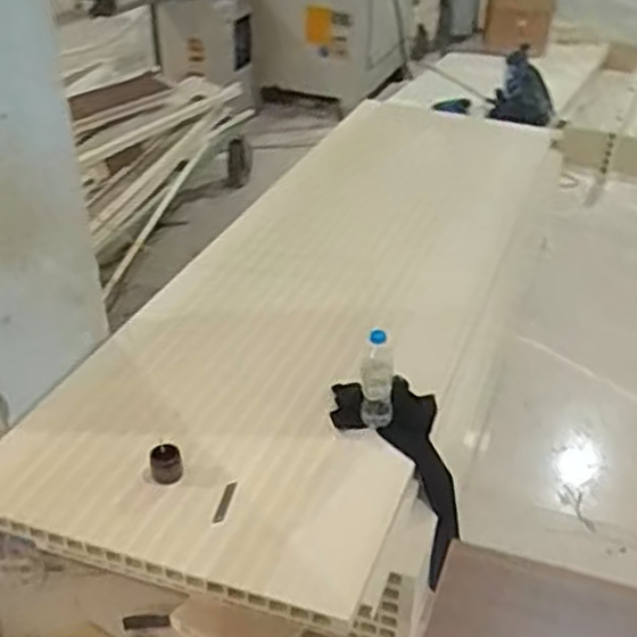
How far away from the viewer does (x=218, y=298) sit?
203.8 centimetres

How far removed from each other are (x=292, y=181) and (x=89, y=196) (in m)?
0.67

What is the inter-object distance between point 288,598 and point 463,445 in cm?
70.7

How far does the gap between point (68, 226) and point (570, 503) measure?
1363mm

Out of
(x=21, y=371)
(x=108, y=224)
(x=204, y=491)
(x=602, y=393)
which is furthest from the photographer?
(x=108, y=224)

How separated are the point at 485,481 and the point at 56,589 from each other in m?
1.08

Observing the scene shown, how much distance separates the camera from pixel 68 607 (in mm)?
1795

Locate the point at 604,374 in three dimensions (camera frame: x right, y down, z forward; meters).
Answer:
(0.882, 0.172, 2.449)

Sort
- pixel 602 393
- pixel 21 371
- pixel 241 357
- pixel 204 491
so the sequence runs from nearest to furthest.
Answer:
pixel 204 491, pixel 21 371, pixel 241 357, pixel 602 393

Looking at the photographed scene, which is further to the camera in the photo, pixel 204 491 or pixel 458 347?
pixel 458 347

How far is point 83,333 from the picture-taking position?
175.9 cm

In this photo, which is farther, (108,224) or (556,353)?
(108,224)

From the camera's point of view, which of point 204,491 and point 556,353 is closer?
point 204,491

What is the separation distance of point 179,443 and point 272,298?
1.868ft

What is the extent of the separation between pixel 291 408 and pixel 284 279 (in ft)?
1.52

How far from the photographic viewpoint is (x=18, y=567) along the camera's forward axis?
1847 millimetres

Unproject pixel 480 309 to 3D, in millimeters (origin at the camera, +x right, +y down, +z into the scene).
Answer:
(424, -22, 2111)

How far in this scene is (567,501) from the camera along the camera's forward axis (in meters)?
2.03

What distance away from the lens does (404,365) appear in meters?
1.87

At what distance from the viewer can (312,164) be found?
2.70 meters

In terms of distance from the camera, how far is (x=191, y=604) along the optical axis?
1.71m

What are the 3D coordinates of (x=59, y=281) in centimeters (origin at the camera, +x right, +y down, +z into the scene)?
(-51.7, -7.1, 168.6)

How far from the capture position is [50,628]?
1785 millimetres
